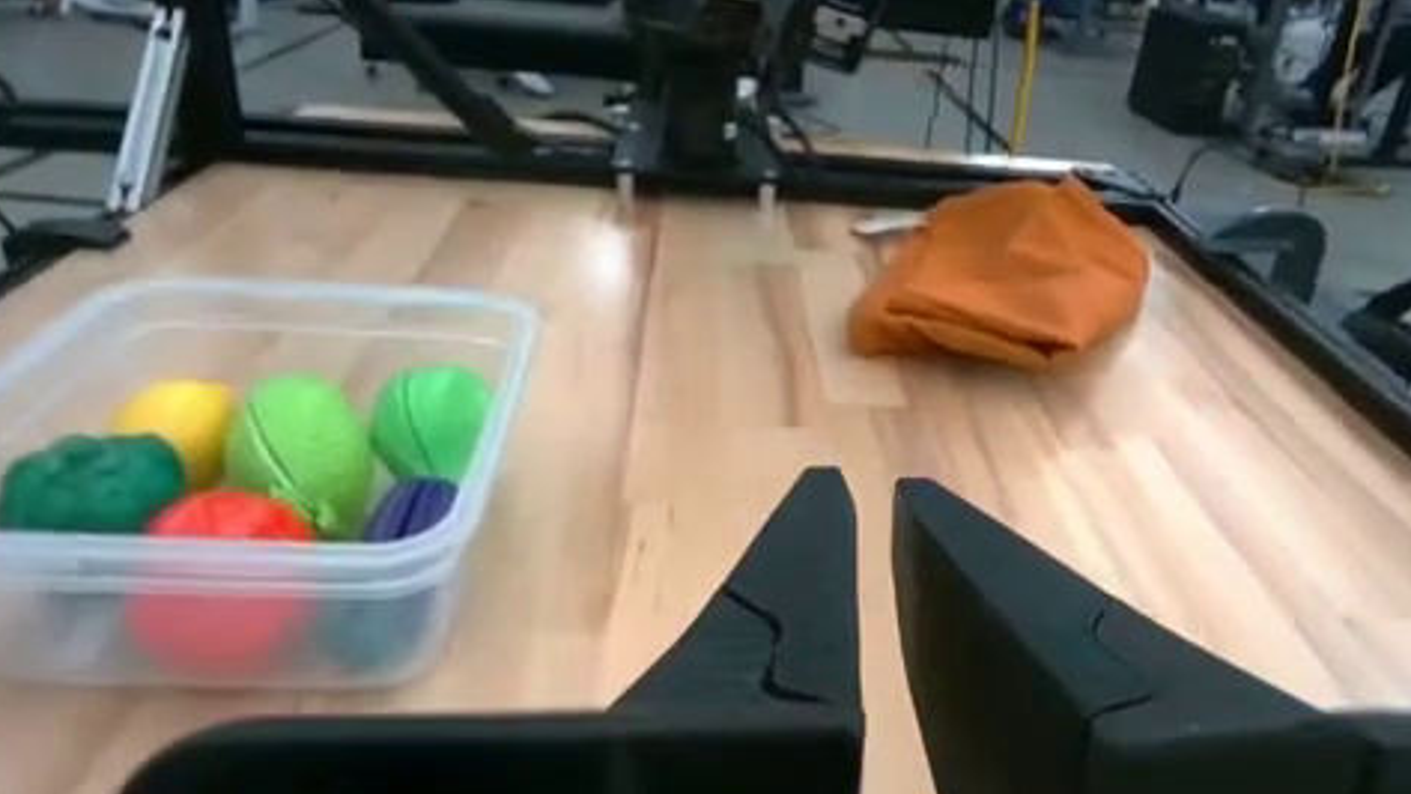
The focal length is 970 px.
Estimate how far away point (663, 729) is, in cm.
3.5
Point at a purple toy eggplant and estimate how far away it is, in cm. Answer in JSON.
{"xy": [368, 628], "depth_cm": 27.4}
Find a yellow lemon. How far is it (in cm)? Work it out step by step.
Pixel: (183, 407)
Endpoints: (114, 415), (224, 440)
Apparent span = √((224 - 114)² + (440 - 415)²) = 113 px
Actual span ≈ 3.8 cm
Depth = focal length × actual span / apparent span = 970 × 3.8 / 113 = 32.6 cm
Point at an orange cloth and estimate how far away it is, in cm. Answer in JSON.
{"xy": [1012, 285], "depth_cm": 57.9}
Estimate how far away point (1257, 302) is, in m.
0.633
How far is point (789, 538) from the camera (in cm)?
8.6
